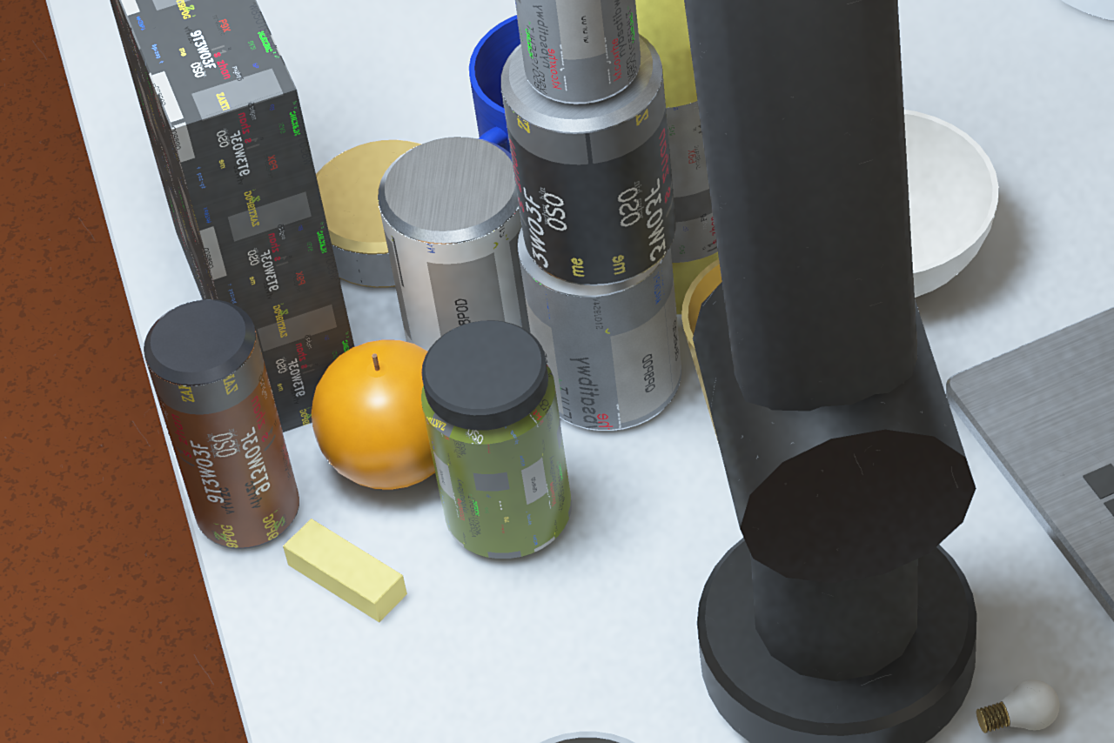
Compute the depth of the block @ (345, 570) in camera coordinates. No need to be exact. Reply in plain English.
The block @ (345, 570) lies at roughly 4 feet from the camera.
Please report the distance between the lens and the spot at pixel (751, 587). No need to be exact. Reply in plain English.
The picture puts the spot at pixel (751, 587) at a depth of 4 feet.
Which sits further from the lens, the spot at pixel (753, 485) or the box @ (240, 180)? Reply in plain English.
Between the box @ (240, 180) and the spot at pixel (753, 485), the one lying at greater depth is the box @ (240, 180).
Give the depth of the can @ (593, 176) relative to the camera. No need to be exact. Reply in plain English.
From the viewpoint of this photo, the can @ (593, 176) is 4 feet away.
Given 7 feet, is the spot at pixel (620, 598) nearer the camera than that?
Yes
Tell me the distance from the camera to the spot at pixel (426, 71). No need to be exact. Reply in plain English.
Seen from the camera, the spot at pixel (426, 71) lies at a depth of 5 feet.
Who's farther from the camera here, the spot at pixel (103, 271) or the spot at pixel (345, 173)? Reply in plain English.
Comparing the spot at pixel (345, 173) and the spot at pixel (103, 271), the more distant object is the spot at pixel (103, 271).
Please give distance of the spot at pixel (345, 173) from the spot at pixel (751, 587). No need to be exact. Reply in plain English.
distance from the spot at pixel (345, 173) to the spot at pixel (751, 587) is roughly 1 foot
